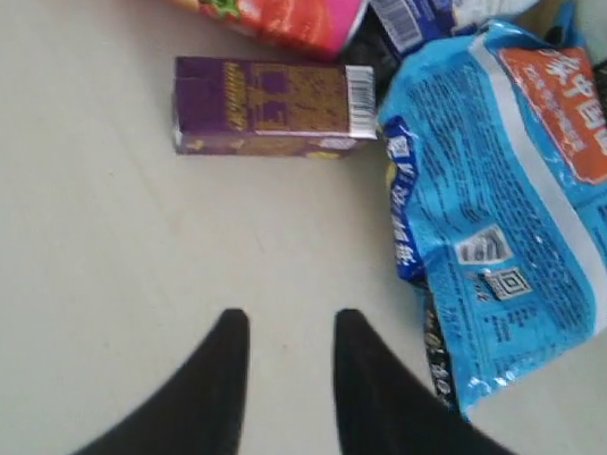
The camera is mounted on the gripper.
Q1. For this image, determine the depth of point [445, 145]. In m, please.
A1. About 0.251 metres

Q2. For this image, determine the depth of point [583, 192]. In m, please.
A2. About 0.262 metres

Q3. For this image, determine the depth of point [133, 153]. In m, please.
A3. About 0.267 metres

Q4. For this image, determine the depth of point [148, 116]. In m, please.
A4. About 0.270 metres

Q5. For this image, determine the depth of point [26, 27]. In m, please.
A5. About 0.260 metres

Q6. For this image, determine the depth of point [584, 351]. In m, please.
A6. About 0.316 metres

